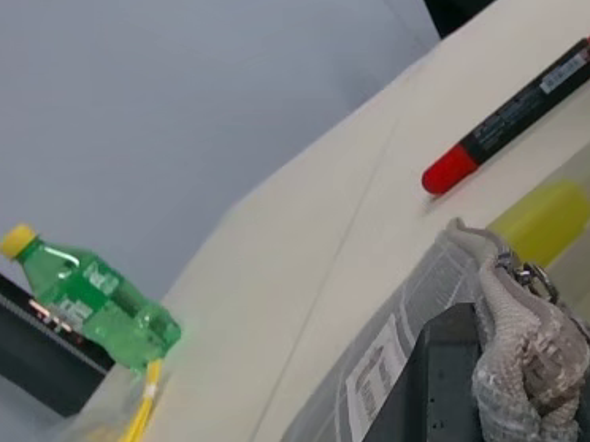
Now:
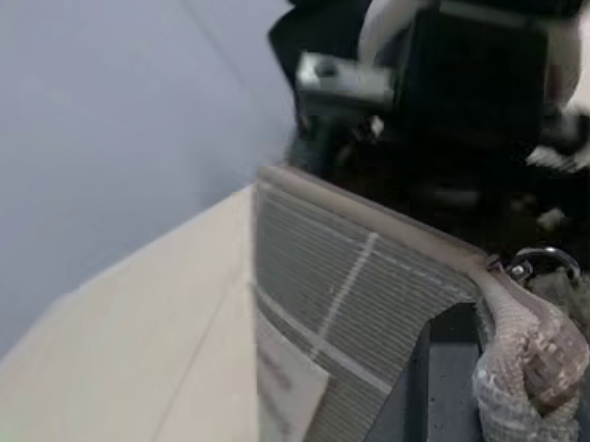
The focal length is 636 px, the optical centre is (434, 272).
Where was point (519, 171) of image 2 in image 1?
moved
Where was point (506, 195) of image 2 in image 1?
moved
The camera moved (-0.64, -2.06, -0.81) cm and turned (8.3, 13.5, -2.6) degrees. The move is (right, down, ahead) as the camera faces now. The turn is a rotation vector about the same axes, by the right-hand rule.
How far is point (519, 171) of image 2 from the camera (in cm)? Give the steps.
In image 1: it moved, so can't triangulate
Depth by eye ≈ 16.0 cm
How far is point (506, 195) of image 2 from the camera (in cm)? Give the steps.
In image 1: it moved, so can't triangulate
Depth by eye ≈ 16.4 cm
